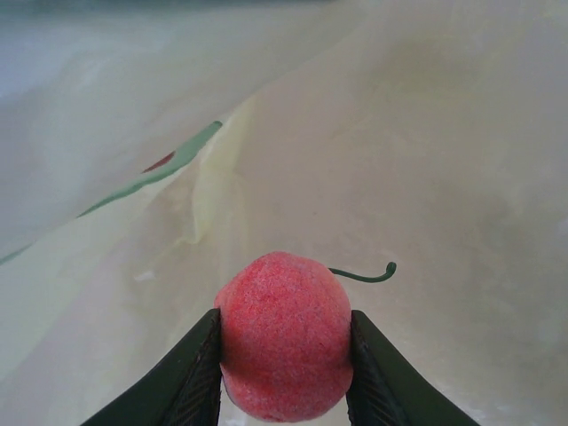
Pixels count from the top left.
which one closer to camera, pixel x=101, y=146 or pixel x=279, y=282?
Pixel x=279, y=282.
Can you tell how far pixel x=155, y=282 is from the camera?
Around 25.6 cm.
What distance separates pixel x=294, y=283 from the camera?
Around 8.7 cm.
